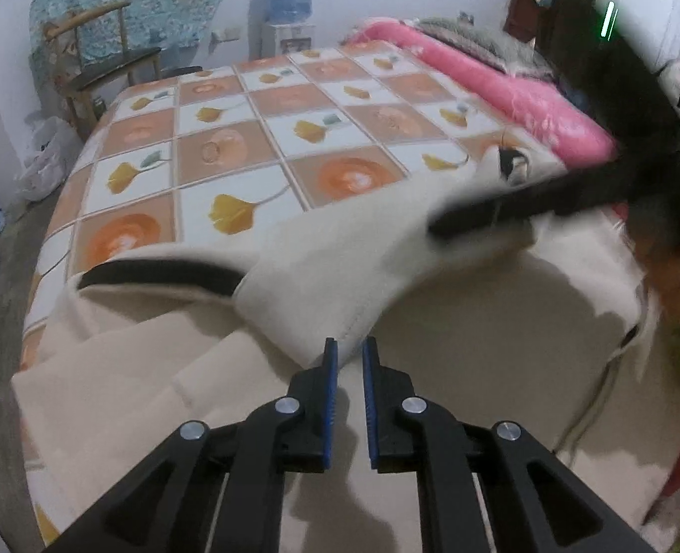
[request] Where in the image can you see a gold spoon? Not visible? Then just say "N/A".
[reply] N/A
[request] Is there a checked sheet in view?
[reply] Yes.
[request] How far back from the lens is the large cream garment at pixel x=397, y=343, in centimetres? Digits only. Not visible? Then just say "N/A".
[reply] 15.2
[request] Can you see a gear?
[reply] No.
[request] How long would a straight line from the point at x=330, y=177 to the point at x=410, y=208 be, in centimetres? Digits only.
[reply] 9.8
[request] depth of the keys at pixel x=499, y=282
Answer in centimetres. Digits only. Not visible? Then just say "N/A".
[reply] N/A
